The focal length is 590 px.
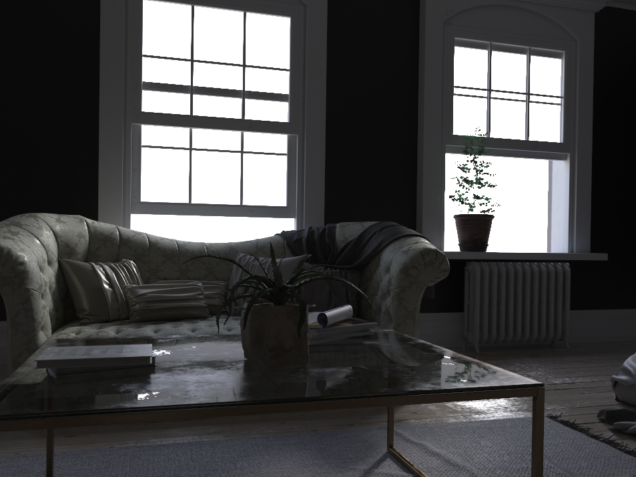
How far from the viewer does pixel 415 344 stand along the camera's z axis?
228 cm

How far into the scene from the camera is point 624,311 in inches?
242

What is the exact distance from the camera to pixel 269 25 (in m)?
5.09

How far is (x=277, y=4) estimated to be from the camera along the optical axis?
508cm

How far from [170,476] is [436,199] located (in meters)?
3.74

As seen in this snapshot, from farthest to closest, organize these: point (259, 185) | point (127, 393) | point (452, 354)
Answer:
point (259, 185) → point (452, 354) → point (127, 393)

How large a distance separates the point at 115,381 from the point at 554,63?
5.55 metres

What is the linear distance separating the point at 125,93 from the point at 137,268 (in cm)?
155

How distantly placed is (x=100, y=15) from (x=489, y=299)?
4065 millimetres

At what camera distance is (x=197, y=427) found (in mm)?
3020

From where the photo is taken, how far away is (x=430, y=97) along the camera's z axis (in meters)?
5.42

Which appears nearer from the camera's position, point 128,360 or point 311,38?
point 128,360

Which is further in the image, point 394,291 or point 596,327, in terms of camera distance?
point 596,327

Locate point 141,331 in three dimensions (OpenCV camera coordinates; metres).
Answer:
(-1.00, 0.53, 3.36)

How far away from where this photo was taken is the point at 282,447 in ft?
8.94

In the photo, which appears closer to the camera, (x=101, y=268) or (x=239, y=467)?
(x=239, y=467)

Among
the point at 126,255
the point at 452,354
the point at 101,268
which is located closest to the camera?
the point at 452,354

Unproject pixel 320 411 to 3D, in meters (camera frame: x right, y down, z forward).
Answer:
(0.01, 0.99, 3.34)

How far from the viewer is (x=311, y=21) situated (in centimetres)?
513

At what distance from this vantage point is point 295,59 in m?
5.12

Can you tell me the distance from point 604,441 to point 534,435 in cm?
152

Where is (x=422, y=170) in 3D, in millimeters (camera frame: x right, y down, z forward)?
(954, -623, 5425)

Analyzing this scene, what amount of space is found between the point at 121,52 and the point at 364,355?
3681mm
